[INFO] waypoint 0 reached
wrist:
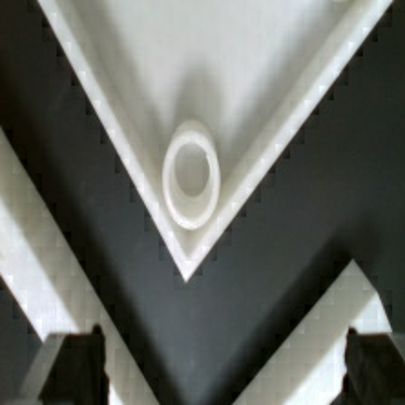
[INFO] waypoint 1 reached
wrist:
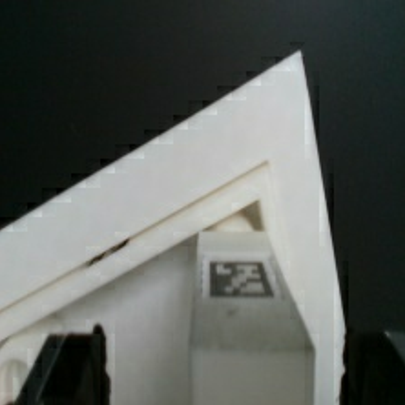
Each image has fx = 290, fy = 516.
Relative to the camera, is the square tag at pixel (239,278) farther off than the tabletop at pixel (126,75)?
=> No
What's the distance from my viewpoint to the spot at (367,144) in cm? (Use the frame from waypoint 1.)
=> 14.2 centimeters
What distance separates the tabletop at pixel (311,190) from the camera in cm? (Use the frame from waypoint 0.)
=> 19.7 centimeters
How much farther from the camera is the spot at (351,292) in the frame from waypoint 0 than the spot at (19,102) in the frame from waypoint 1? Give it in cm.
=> 3.9 centimeters
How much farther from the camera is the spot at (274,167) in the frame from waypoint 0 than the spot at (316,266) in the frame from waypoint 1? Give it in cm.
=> 7.2 centimeters
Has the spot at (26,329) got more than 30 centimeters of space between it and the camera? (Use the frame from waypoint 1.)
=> No
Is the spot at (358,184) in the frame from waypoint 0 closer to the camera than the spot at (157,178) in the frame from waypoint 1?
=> No
